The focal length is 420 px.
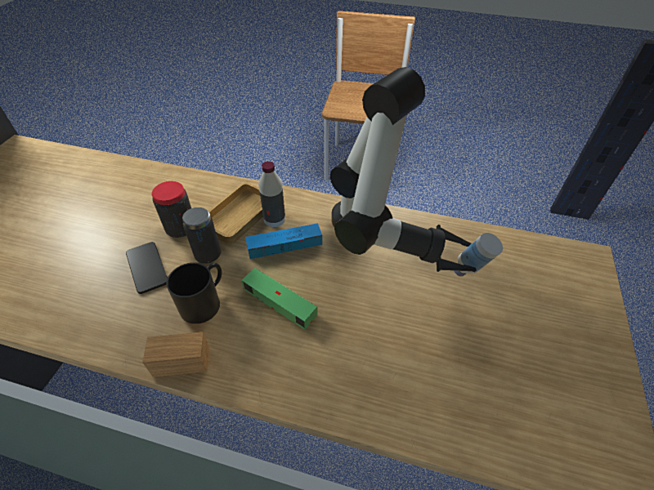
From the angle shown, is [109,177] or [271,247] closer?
[271,247]

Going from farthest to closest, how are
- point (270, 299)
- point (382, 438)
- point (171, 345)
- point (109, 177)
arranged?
point (109, 177)
point (270, 299)
point (171, 345)
point (382, 438)

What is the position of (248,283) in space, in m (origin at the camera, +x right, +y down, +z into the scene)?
(-0.178, 0.088, 0.949)

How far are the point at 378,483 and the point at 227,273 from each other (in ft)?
3.387

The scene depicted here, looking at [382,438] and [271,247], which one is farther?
[271,247]

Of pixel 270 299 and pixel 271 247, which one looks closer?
pixel 270 299

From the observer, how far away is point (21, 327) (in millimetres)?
911

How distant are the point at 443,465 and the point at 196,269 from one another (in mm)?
618

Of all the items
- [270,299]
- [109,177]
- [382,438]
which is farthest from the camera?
[109,177]

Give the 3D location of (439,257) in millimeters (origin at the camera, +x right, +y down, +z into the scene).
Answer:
(233, 26, 870)

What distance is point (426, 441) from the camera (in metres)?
0.760

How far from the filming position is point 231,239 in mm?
1066

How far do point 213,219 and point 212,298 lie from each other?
30.1cm

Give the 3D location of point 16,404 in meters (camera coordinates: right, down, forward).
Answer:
(-0.518, 0.267, 0.702)

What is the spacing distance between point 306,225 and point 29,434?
78.9cm

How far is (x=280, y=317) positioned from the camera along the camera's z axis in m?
0.931

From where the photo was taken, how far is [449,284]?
0.994 metres

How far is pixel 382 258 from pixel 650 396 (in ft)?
4.937

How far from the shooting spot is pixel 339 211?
3.629 ft

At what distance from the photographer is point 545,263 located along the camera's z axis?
1.039m

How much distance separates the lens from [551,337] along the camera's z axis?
901 mm

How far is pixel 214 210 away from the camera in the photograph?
113.1cm

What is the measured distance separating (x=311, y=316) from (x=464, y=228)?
0.496m
